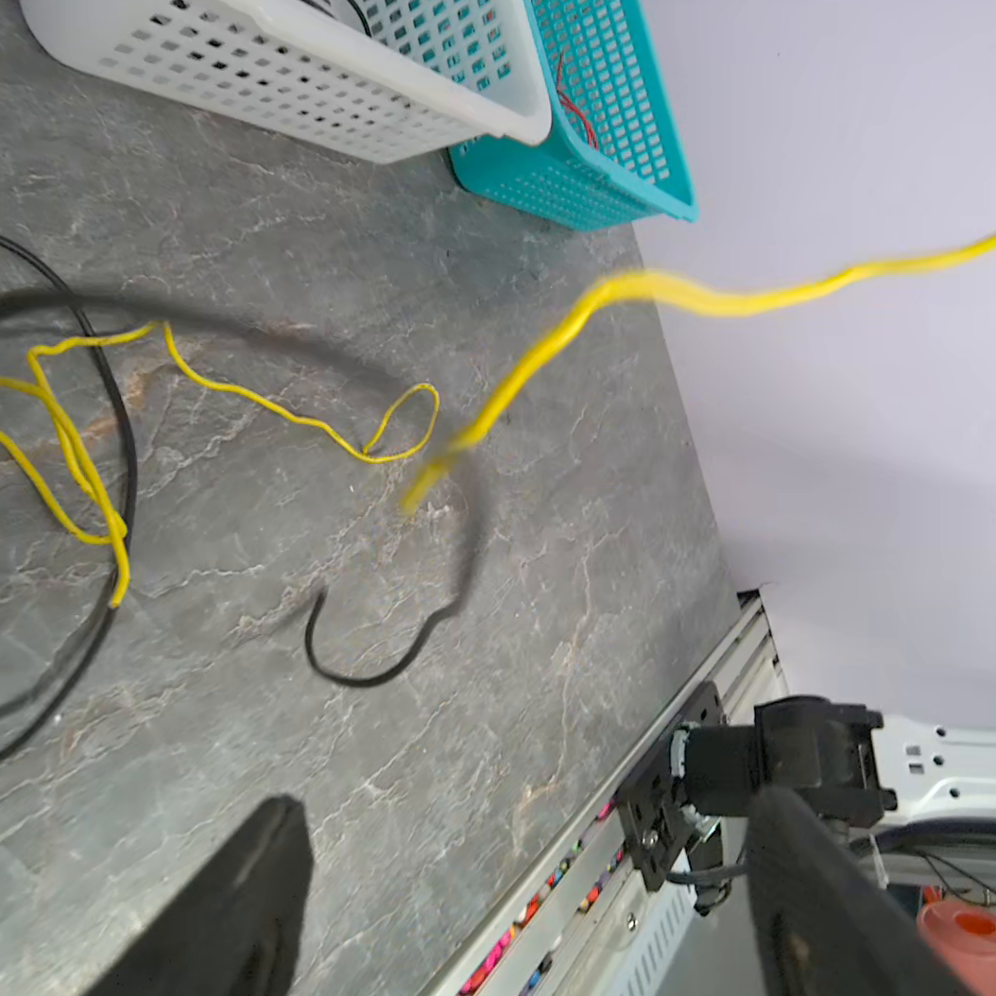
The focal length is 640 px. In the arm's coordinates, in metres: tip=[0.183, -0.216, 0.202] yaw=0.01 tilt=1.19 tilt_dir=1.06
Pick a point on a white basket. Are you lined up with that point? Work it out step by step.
White basket: pixel (143, 0)
Going straight down, the gripper lands at: (31, 834)
Error right in the image ~ -0.063 m (measured parallel to the ground, though from here the point appears right of the landing spot)
Error up in the image ~ 0.237 m
Image right, in the arm's axes = (cos(yaw), sin(yaw)) = (cos(0.01), sin(0.01)) = (1.000, 0.010)
Image up, in the arm's axes = (-sin(yaw), cos(yaw)) = (-0.010, 1.000)
Move = error right * image right + error up * image up = -0.063 * (1.000, 0.010) + 0.237 * (-0.010, 1.000) = (-0.065, 0.236) m
Goal = tip + move = (0.183, -0.216) + (-0.065, 0.236) = (0.118, 0.020) m
Length of the move = sqrt((-0.065)**2 + 0.236**2) = 0.245 m
Lined up (within 0.02 m)? 0.245 >= 0.02, so no
